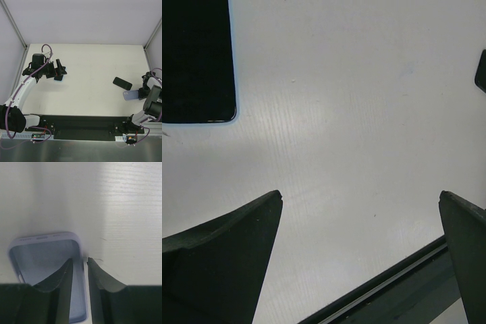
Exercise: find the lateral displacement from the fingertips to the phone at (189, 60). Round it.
Estimate: 0.15m to the left.

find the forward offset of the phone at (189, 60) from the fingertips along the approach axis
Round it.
Around 0.14m forward.

